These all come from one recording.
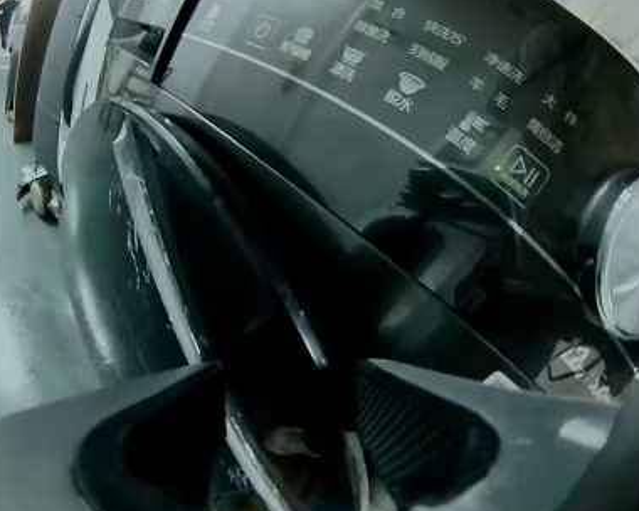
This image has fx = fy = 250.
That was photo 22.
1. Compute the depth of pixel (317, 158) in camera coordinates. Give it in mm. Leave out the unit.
107
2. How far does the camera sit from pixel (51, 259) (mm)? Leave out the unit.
569
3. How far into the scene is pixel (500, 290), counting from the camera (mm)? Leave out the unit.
91
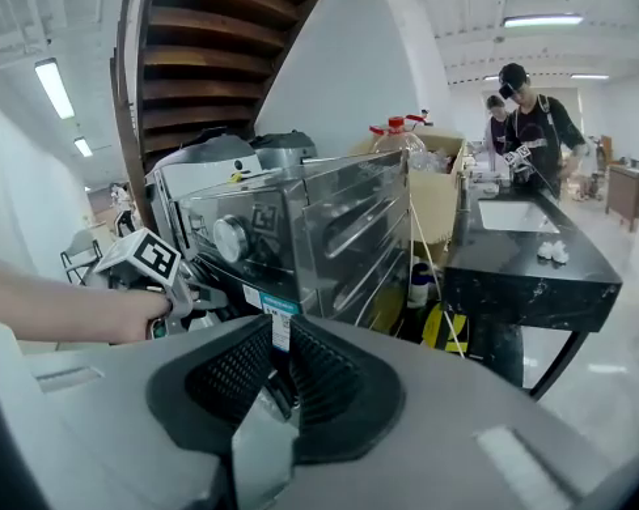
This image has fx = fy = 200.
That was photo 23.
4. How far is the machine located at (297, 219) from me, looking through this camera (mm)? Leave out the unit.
196
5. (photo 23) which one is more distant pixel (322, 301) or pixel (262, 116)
pixel (262, 116)
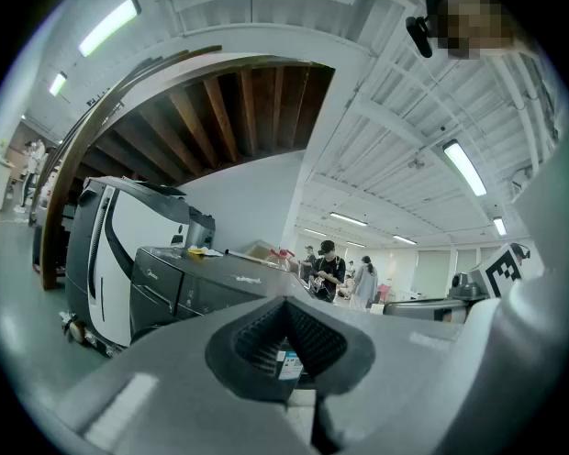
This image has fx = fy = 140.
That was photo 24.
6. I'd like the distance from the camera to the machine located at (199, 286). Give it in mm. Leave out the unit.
295
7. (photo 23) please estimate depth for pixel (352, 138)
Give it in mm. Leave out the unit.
1338
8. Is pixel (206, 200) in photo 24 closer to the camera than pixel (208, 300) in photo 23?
No
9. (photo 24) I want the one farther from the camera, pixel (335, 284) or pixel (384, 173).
pixel (384, 173)
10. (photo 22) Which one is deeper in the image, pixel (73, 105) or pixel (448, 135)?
pixel (73, 105)
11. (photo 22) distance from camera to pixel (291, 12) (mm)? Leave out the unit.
92
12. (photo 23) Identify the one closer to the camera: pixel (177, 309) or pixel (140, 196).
pixel (177, 309)
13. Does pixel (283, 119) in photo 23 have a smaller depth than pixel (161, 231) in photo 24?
No
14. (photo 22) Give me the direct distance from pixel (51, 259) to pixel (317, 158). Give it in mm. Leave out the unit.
989
